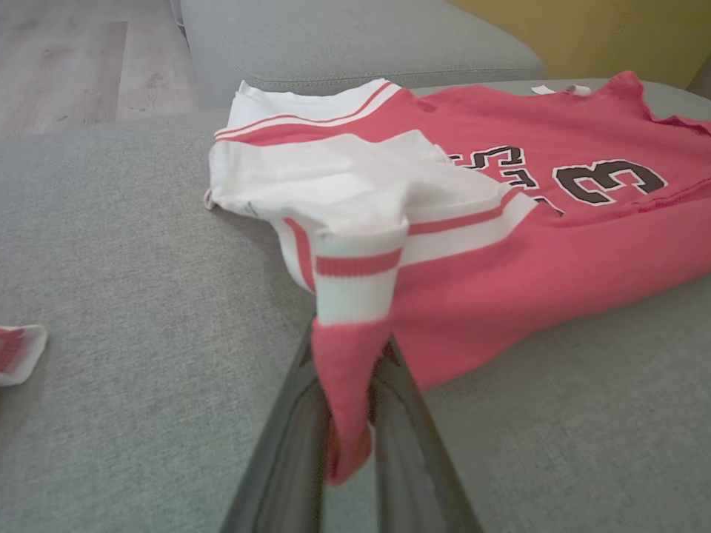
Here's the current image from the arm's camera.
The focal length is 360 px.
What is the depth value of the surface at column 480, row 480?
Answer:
12.1 cm
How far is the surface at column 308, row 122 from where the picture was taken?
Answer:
26.2 cm
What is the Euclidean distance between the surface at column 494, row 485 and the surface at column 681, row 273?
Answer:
14.3 cm
